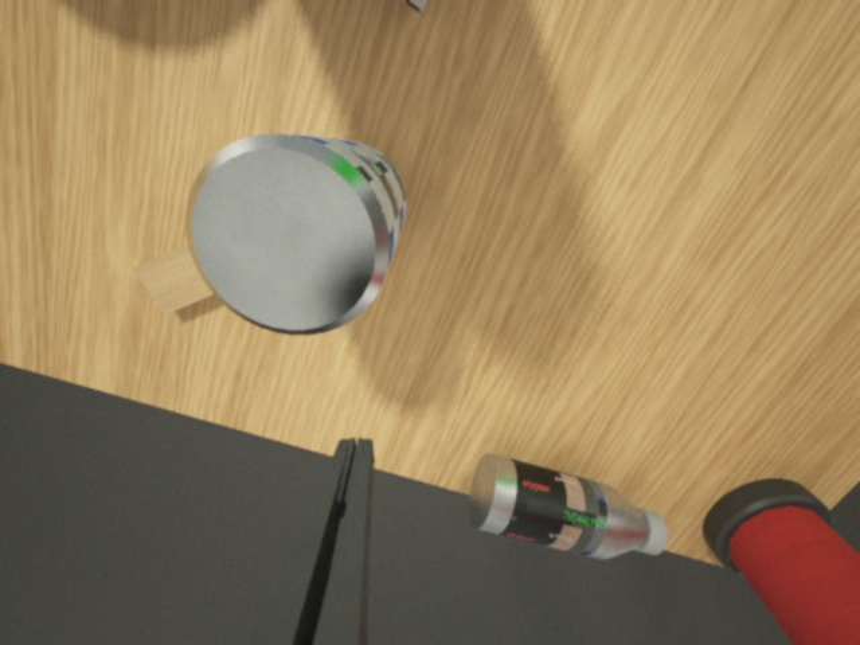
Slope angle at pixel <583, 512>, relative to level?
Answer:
46°
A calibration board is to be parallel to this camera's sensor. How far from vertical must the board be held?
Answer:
67°
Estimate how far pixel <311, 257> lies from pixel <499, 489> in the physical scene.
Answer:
8 inches
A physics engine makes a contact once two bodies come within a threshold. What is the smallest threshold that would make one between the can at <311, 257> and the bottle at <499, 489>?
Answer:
6 inches
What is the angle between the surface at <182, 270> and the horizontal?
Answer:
0°
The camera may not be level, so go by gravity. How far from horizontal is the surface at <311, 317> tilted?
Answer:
0°
